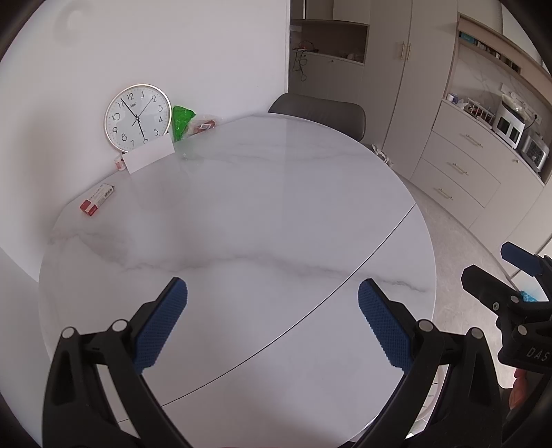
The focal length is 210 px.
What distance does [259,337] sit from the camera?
12.70 inches

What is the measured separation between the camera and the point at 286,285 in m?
0.385

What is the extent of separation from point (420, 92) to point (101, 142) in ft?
6.828

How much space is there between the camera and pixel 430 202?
160.0cm

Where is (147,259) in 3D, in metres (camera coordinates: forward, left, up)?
(0.413, 0.278, -0.077)

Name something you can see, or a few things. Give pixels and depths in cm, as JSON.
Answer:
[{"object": "white card", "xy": [149, 157], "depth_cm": 63.4}, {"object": "green bag", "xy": [182, 122], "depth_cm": 68.5}, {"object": "wall clock", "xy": [138, 117], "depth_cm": 55.6}, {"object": "grey chair", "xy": [321, 114], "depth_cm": 86.5}, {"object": "round white marble table", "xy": [259, 214], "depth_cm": 49.9}]

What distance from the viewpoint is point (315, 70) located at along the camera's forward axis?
72.23 inches

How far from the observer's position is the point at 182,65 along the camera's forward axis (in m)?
0.549

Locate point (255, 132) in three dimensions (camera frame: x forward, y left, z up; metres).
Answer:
(0.771, 0.064, 0.360)

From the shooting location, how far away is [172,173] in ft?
2.000

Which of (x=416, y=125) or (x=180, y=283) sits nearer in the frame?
(x=180, y=283)

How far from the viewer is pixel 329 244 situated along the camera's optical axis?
1.456 feet

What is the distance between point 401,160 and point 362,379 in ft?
6.598

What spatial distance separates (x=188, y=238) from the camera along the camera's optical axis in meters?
0.452

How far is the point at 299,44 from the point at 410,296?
2881 mm

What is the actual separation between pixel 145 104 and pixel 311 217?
2.164 ft

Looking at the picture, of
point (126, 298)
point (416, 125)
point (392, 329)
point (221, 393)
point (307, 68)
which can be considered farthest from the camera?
point (307, 68)
